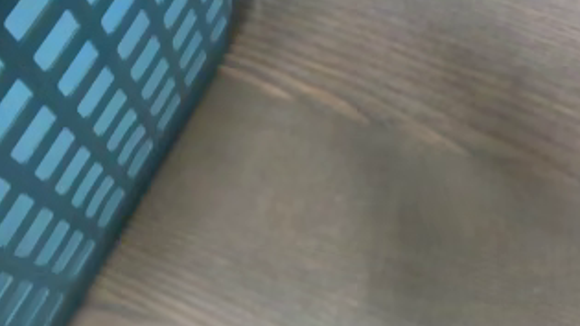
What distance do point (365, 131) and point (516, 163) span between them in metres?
0.112

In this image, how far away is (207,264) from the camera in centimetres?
41.3

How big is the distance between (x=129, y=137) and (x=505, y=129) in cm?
25.9

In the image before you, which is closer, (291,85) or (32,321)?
(32,321)

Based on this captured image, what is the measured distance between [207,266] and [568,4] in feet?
1.128

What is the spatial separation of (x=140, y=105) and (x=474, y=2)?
275 mm

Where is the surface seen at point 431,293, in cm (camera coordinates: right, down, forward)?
(9.6, 8.8, 39.0)

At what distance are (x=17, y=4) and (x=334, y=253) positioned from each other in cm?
24.5

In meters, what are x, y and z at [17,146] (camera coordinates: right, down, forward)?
(-0.113, -0.006, 0.268)

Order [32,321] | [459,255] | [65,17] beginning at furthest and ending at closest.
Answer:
[459,255], [32,321], [65,17]

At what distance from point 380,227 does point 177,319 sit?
150 mm

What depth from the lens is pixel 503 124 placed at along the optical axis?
1.416 ft

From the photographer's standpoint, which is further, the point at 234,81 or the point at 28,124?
the point at 234,81

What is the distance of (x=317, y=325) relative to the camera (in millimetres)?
390

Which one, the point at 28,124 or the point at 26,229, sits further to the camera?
the point at 26,229

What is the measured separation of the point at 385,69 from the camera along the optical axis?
45.9cm

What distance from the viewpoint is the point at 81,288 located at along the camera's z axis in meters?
0.397

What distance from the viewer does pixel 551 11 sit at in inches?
18.31

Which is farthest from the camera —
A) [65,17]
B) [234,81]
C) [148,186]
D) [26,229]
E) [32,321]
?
[234,81]

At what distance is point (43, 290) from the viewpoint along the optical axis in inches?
13.41

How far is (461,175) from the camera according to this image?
420 millimetres

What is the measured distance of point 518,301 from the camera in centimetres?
38.1

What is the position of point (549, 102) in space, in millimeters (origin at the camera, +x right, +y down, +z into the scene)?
(195, -46, 435)
